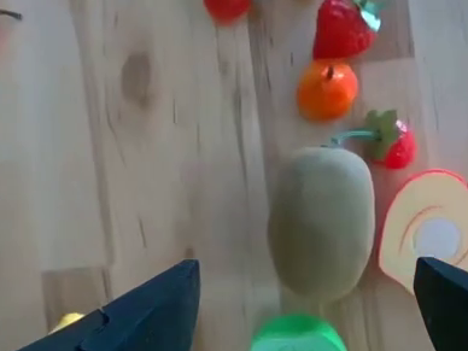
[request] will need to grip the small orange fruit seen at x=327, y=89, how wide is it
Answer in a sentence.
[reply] The real-world width of the small orange fruit seen at x=327, y=89 is close to 30 millimetres.
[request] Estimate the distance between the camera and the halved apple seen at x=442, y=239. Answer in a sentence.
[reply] The distance from the camera to the halved apple seen at x=442, y=239 is 178 millimetres.
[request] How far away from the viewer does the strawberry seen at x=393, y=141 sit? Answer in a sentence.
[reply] The camera sees the strawberry seen at x=393, y=141 at a depth of 188 millimetres.
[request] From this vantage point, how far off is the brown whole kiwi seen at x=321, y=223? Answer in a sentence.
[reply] The camera is separated from the brown whole kiwi seen at x=321, y=223 by 168 millimetres.
